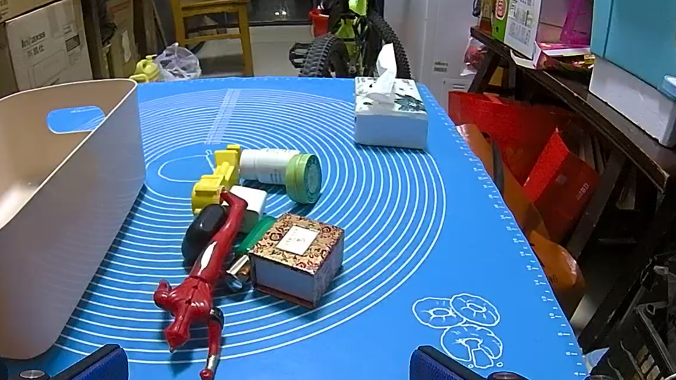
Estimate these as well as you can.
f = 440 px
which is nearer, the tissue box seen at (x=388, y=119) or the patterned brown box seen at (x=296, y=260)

patterned brown box

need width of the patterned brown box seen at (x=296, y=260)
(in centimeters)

6.6

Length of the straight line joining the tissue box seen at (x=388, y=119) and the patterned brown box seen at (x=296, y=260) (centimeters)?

28.0

